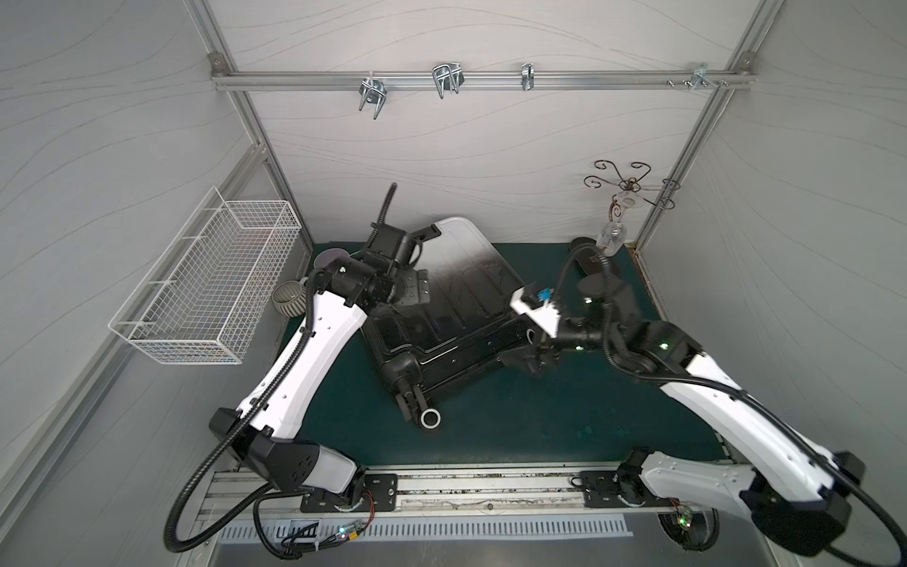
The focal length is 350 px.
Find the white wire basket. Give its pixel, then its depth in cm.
(220, 278), 73.2 cm
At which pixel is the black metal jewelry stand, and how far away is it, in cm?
(587, 256), 118.5 cm
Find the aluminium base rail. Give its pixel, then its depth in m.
(416, 489), 0.767 m
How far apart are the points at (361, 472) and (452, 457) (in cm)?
22.3
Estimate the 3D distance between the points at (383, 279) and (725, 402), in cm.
46.9
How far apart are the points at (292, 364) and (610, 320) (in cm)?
42.1
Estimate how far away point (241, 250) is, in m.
0.783
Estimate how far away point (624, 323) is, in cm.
48.8
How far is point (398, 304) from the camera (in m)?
0.624
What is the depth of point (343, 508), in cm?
70.8
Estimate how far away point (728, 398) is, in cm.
43.2
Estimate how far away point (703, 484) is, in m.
0.535
